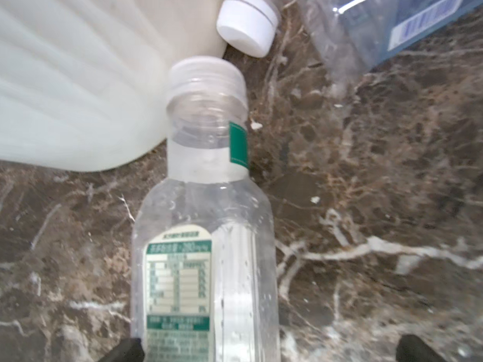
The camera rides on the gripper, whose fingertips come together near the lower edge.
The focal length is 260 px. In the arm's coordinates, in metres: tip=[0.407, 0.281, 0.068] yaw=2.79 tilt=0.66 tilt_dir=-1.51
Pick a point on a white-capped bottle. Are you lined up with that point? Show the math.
White-capped bottle: pixel (205, 314)
Where the gripper would land if lowered vertically: (296, 311)
Offset right in the picture ≈ -0.021 m
Offset up in the picture ≈ 0.013 m
Picture right, in the arm's axes = (cos(yaw), sin(yaw)) = (cos(2.79), sin(2.79)) = (-0.939, 0.344)
Picture up, in the arm's axes = (-sin(yaw), cos(yaw)) = (-0.344, -0.939)
Move = offset right × picture right + offset up × picture up = -0.021 × (-0.939, 0.344) + 0.013 × (-0.344, -0.939) = (0.015, -0.019) m
New position = tip + move = (0.407, 0.281) + (0.015, -0.019) = (0.422, 0.262) m
Length of the move = √(0.015² + (-0.019)²) = 0.024 m
Lined up (within 0.02 m)? 0.024 ≥ 0.02, so no
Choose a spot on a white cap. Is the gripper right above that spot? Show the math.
White cap: pixel (249, 16)
Where the gripper would land if lowered vertically: (296, 311)
Offset right in the picture ≈ -0.017 m
Offset up in the picture ≈ 0.146 m
Picture right, in the arm's axes = (cos(yaw), sin(yaw)) = (cos(2.79), sin(2.79)) = (-0.939, 0.344)
Picture up, in the arm's axes = (-sin(yaw), cos(yaw)) = (-0.344, -0.939)
Move = offset right × picture right + offset up × picture up = -0.017 × (-0.939, 0.344) + 0.146 × (-0.344, -0.939) = (-0.034, -0.143) m
New position = tip + move = (0.407, 0.281) + (-0.034, -0.143) = (0.373, 0.138) m
Length of the move = √((-0.034)² + (-0.143)²) = 0.147 m
Lined up (within 0.02 m)? 0.147 ≥ 0.02, so no
